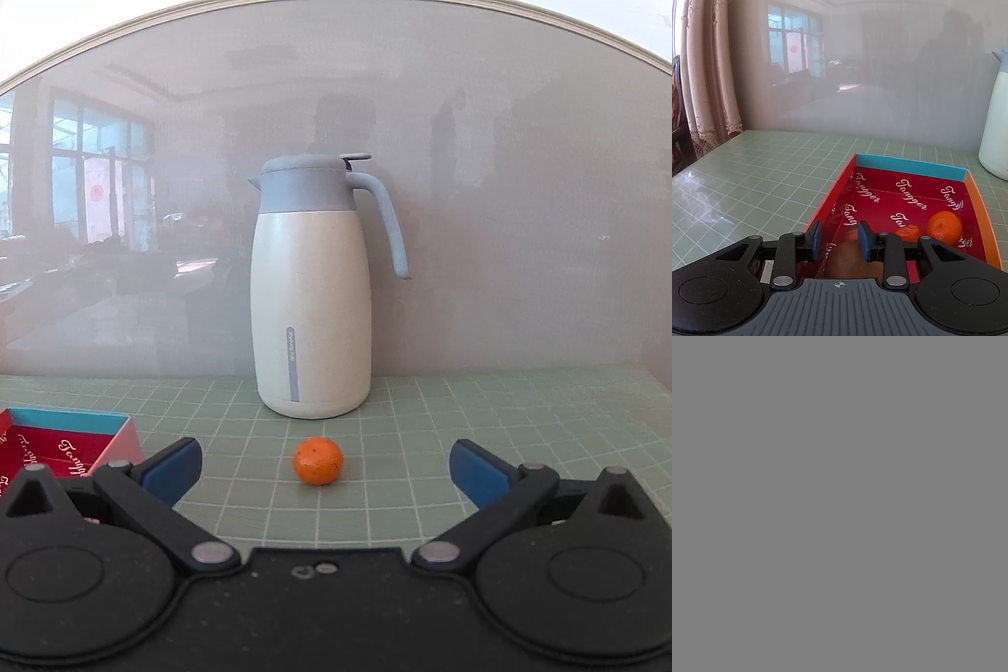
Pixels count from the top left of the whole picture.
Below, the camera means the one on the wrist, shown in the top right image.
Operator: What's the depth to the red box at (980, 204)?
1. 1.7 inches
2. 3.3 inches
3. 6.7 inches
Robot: 3.
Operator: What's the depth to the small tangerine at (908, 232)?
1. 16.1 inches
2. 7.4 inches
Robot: 2.
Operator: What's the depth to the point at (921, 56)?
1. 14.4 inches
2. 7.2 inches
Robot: 1.
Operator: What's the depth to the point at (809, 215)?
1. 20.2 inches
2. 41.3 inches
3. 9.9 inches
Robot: 3.
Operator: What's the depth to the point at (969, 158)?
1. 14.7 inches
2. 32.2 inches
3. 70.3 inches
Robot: 1.
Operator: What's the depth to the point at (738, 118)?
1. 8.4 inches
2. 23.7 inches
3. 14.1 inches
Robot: 2.
